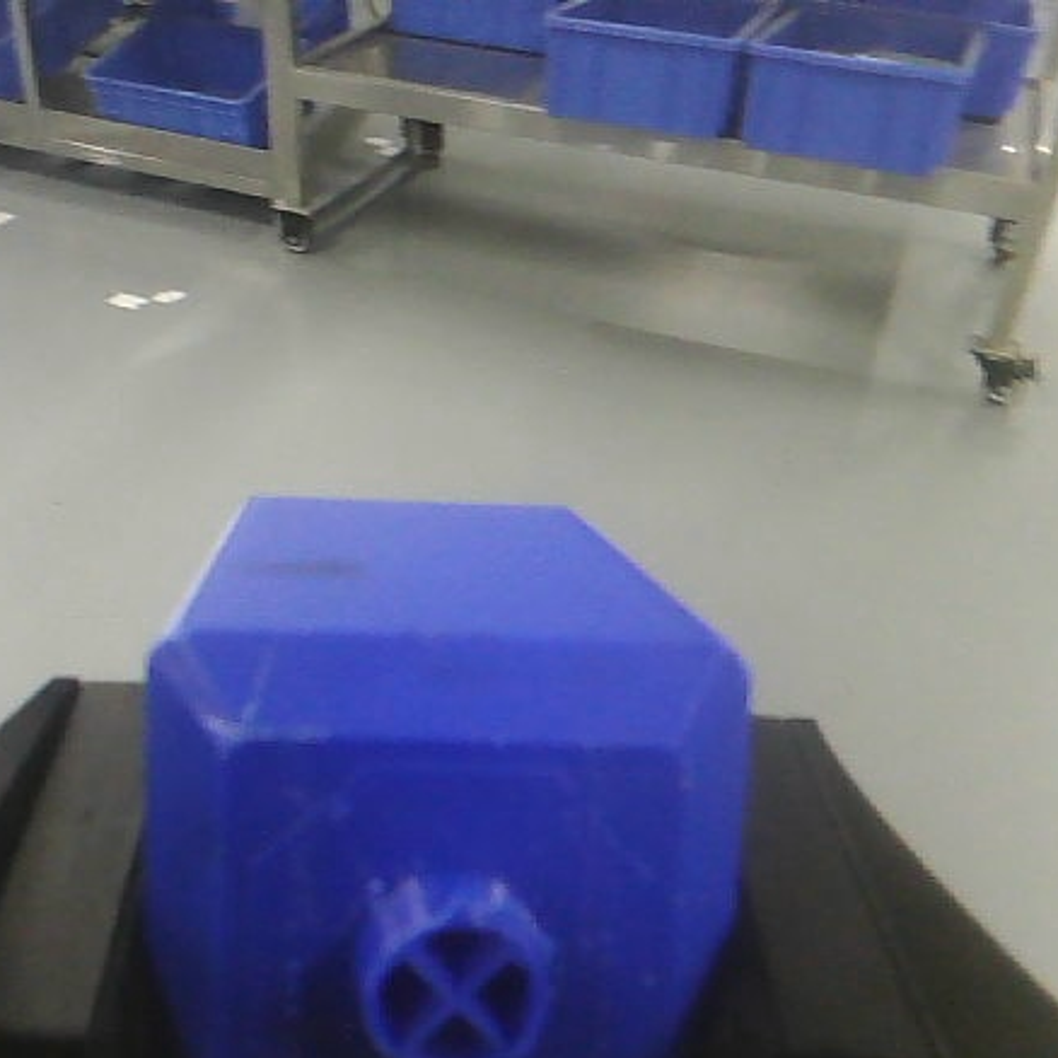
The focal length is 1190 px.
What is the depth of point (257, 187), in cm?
249.4
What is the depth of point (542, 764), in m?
0.081
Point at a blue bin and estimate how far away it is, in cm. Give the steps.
Pixel: (634, 61)
Opposite edges: (549, 68), (740, 68)
Apparent size = 740 - 549 = 191 px
Physical size ≈ 31.8 cm
Distance = focal length * physical size / apparent size = 1190 * 31.8 / 191 = 198.1 cm
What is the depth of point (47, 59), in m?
2.707
